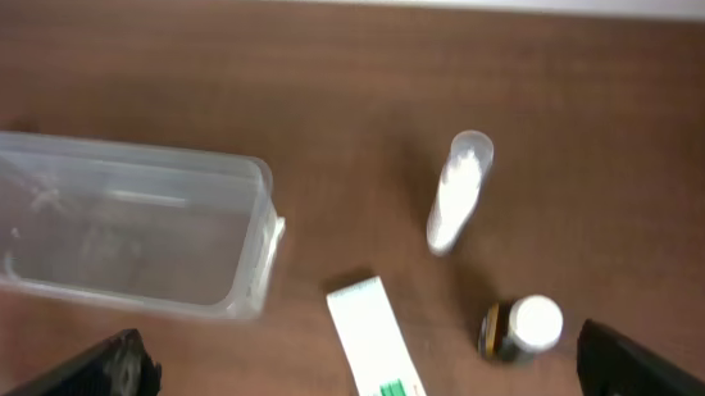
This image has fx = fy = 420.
does the gripper need to shift left to line up with the white cap near (535, 318)
Write 1 for yes and 0 for no.
Answer:
0
If we only count the gripper's forward direction, how far is the white cap near (535, 318) from the fingertips, in cm? Tell me briefly.
Answer:
14.4 centimetres or so.
